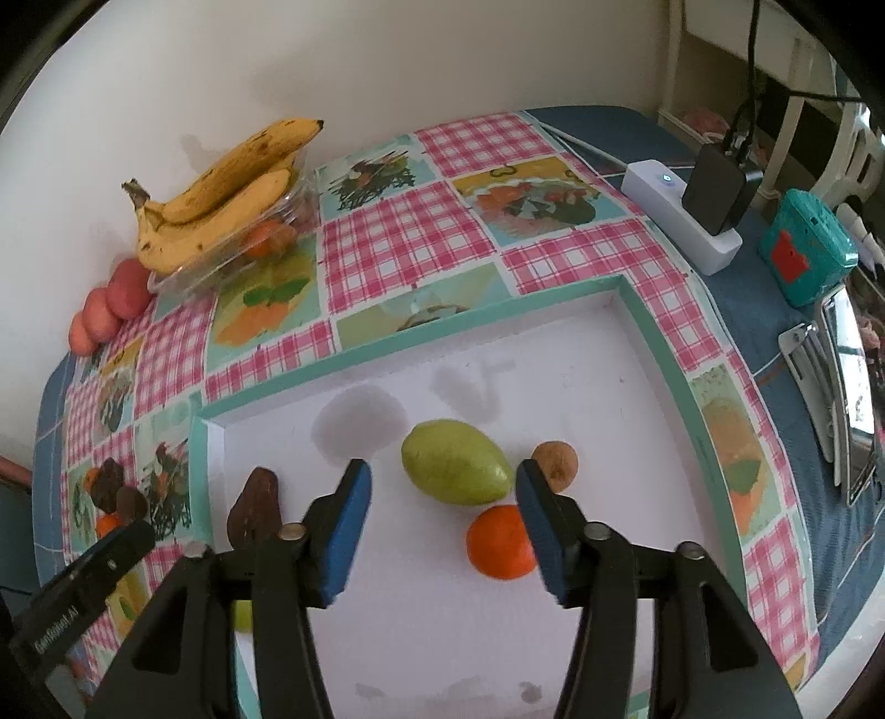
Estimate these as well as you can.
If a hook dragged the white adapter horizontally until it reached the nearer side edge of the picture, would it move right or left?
right
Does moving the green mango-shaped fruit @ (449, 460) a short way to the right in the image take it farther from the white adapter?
no
